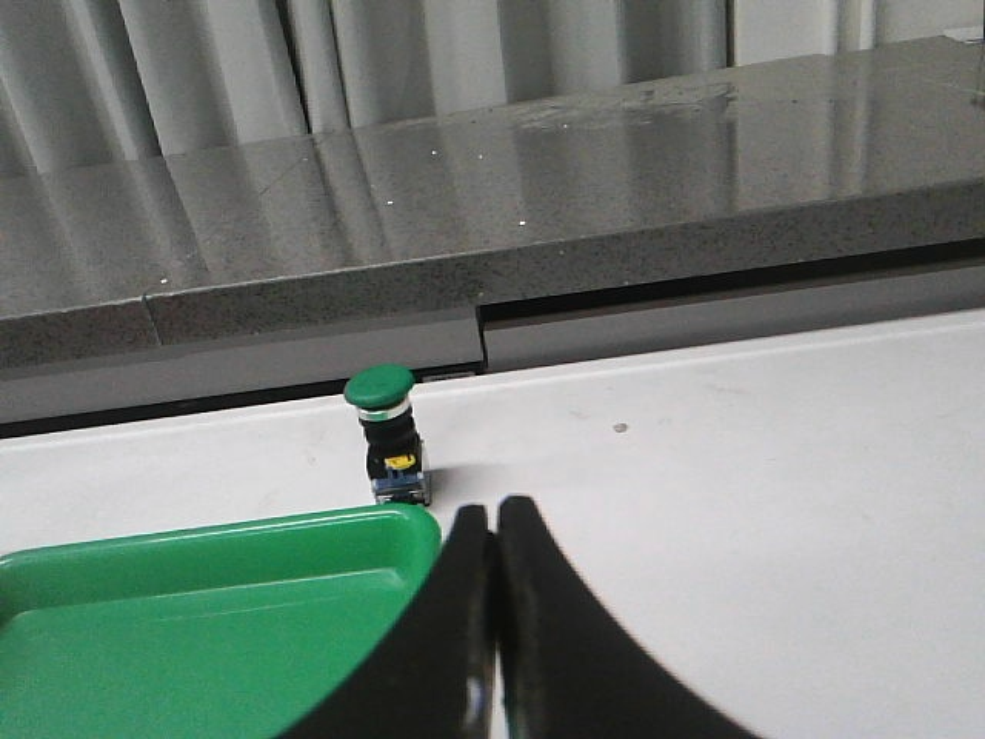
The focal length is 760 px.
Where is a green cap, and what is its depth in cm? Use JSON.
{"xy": [380, 385], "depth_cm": 40.7}
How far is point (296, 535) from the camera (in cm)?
39.1
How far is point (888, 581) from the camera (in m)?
0.338
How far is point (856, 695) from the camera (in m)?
0.292
